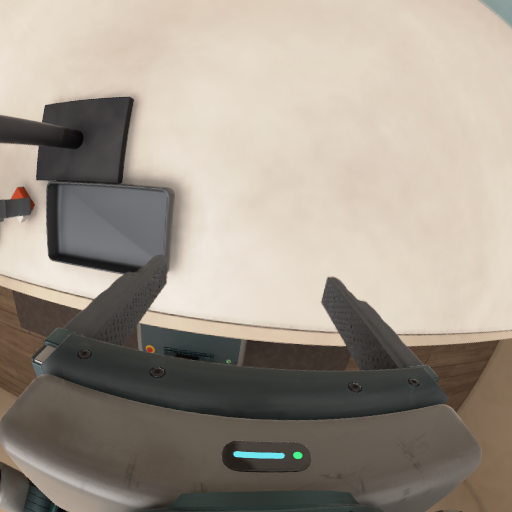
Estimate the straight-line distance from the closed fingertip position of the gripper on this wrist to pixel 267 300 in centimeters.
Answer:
17.5

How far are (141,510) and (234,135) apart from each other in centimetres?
34.5

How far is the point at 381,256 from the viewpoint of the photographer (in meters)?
0.363

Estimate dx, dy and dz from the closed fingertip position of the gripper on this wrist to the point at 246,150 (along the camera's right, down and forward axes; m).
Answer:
(-0.005, -0.154, 0.108)

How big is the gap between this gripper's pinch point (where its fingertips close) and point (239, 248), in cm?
14.8

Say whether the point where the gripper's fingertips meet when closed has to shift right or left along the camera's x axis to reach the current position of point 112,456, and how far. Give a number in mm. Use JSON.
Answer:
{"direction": "left", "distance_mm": 21}

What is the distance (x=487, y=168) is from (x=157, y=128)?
0.551 m

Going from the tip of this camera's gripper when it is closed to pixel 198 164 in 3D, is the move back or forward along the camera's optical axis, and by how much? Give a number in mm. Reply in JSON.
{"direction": "forward", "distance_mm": 110}

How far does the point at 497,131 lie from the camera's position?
304 millimetres

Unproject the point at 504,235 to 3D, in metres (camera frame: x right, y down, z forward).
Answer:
(0.508, -0.042, 0.363)

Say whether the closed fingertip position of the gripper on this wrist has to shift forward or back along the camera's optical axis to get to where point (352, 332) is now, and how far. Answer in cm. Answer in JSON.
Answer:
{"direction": "back", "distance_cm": 6.0}

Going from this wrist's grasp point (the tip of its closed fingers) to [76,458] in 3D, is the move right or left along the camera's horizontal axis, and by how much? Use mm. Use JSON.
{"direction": "left", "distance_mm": 28}

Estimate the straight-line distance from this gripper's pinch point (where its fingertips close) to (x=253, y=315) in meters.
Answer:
0.187

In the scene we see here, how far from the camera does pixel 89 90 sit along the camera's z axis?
27.4 centimetres

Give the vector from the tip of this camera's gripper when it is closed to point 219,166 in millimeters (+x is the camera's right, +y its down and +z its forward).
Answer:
(-39, -134, 112)

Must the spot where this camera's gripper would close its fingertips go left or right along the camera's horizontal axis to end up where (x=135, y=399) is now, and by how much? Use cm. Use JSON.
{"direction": "left", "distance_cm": 2.3}

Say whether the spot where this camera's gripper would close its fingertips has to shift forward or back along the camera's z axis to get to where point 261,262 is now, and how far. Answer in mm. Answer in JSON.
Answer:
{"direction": "forward", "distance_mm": 151}

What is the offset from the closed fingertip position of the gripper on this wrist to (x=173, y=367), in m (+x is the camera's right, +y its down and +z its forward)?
(-0.016, 0.013, -0.139)

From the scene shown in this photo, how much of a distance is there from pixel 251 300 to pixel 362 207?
0.676 feet

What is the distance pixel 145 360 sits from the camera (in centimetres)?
6.8
